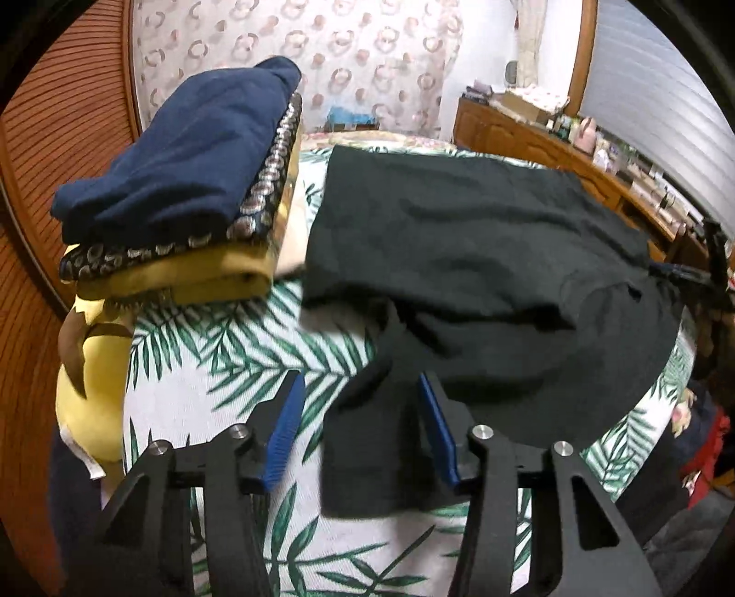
**Question:** depth of the leaf-print bed at x=221, y=367
[A] 0.138 m
[B] 0.086 m
[C] 0.034 m
[D] 0.054 m
**Answer:** A

**Question:** Find the distance between the surface at x=376, y=113 and the camera.
[A] 1.698 m
[B] 2.729 m
**Answer:** A

**Question:** Distance of the leaf-print bed at x=221, y=367 relative to the surface at x=335, y=140?
[A] 1.895 m
[B] 1.301 m
[C] 0.893 m
[D] 2.760 m
**Answer:** B

**Question:** Is the surface at x=479, y=382 located more distant from the camera compared to the surface at x=302, y=171?
[A] Yes
[B] No
**Answer:** B

**Question:** Who's closer to the camera, the surface at x=335, y=140 or the surface at x=384, y=217?
[A] the surface at x=384, y=217
[B] the surface at x=335, y=140
**Answer:** A

